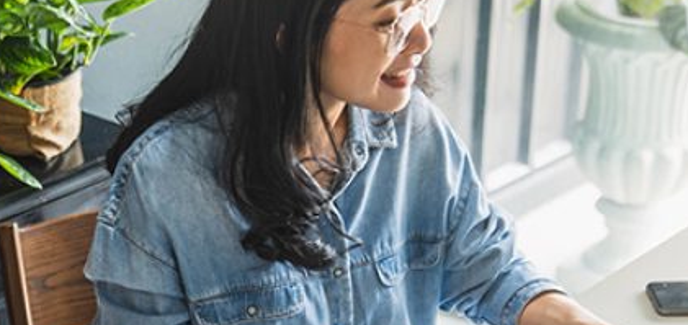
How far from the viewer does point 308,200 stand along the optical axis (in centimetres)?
146

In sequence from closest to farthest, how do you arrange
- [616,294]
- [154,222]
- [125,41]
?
[154,222] → [616,294] → [125,41]

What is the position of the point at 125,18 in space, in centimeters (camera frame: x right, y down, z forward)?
(-38, -25, 235)

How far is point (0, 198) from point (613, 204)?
67.5 inches

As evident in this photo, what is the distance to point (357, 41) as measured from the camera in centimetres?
141

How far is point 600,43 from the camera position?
2.91m

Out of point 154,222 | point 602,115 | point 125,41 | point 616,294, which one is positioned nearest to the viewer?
point 154,222

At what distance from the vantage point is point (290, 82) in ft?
4.68

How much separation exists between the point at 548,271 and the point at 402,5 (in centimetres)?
183

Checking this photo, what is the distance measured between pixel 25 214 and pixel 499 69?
5.51 feet

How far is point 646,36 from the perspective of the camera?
2.85 metres

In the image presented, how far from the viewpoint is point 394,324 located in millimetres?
1563

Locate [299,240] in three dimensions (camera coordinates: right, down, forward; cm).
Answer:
(-5, 8, 145)

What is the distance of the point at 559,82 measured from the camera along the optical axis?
3474 mm

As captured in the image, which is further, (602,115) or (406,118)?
(602,115)

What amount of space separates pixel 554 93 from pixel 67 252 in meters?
2.08

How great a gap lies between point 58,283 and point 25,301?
0.22ft

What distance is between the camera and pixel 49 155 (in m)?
1.89

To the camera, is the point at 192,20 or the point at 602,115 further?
the point at 602,115

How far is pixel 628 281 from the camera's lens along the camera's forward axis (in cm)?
174

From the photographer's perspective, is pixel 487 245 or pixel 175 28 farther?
pixel 175 28

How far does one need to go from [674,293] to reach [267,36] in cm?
63

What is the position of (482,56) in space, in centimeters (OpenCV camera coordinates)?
(32, -24, 315)
